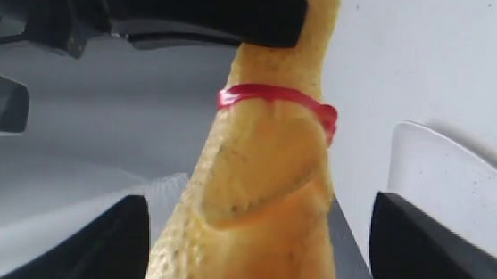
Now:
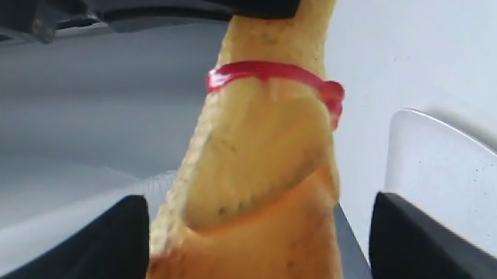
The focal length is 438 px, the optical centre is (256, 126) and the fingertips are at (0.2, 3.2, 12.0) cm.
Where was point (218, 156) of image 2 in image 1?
[229, 164]
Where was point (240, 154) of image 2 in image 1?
[249, 163]
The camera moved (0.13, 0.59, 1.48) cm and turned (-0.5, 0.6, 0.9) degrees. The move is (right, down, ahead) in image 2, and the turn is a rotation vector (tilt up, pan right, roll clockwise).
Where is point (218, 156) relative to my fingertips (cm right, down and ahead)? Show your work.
Same point in image 1: (229, 164)
Lens distortion: small
With the camera's turn undone = (229, 164) rotated by (0.5, -0.6, -0.9) degrees = (225, 161)
Parallax in x = 225 − 218 = 7 px, too small to triangulate
Depth by eye ≈ 11.3 cm
Right of the camera = (x − centre x) × depth / focal length = (218 − 256) × 11.3 / 438 = -1.0 cm
Down from the camera = (y − centre y) × depth / focal length = (156 − 126) × 11.3 / 438 = 0.8 cm
From the fingertips = (right, down, depth) − fingertips = (-1.0, 0.8, 11.3) − (0.2, 3.2, 12.0) = (-1.2, -2.4, -0.7) cm
Between the fingers? no
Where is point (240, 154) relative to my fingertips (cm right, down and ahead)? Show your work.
Same point in image 1: (249, 163)
Lens distortion: small
With the camera's turn undone = (249, 163) rotated by (0.5, -0.6, -0.9) degrees = (245, 159)
Parallax in x = 245 − 240 = 5 px, too small to triangulate
Depth by eye ≈ 11.3 cm
Right of the camera = (x − centre x) × depth / focal length = (240 − 256) × 11.3 / 438 = -0.4 cm
Down from the camera = (y − centre y) × depth / focal length = (154 − 126) × 11.3 / 438 = 0.7 cm
From the fingertips = (right, down, depth) − fingertips = (-0.4, 0.7, 11.3) − (0.2, 3.2, 12.0) = (-0.6, -2.5, -0.7) cm
Between the fingers? no
